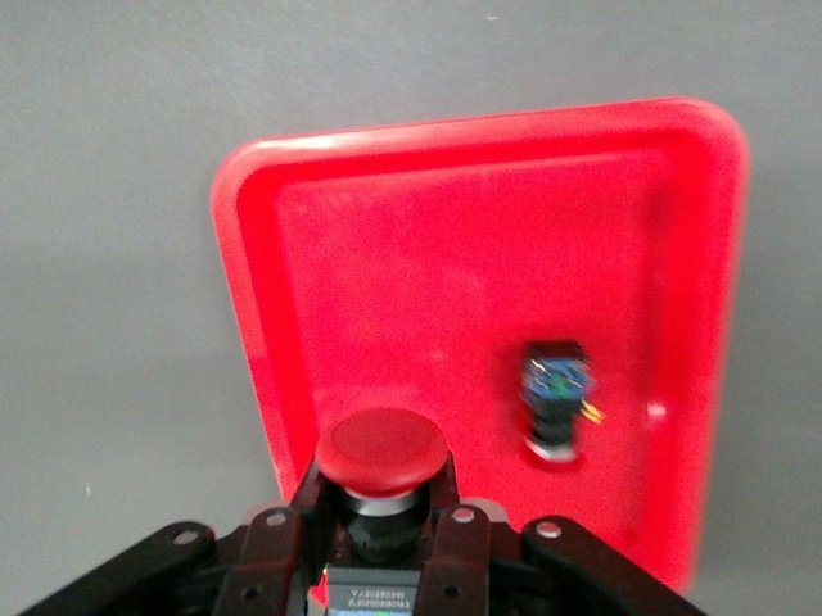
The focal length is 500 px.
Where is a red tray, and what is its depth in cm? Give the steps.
Position in the image: (398, 257)
Edge pixels: (229, 283), (723, 349)
Size in pixels = sqrt((723 - 229)**2 + (349 - 283)**2) = 498 px
Real size ~ 27.5 cm
Distance = focal length * real size / size in pixels = 500 * 27.5 / 498 = 27.6 cm
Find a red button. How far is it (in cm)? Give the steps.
Position in the image: (380, 452)
Edge pixels: (316, 453), (447, 453)
Size in pixels = 447 - 316 = 131 px
Real size ~ 3.9 cm
Distance = focal length * real size / size in pixels = 500 * 3.9 / 131 = 14.9 cm
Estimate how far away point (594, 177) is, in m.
0.265
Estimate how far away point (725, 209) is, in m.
0.243
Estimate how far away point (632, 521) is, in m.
0.348
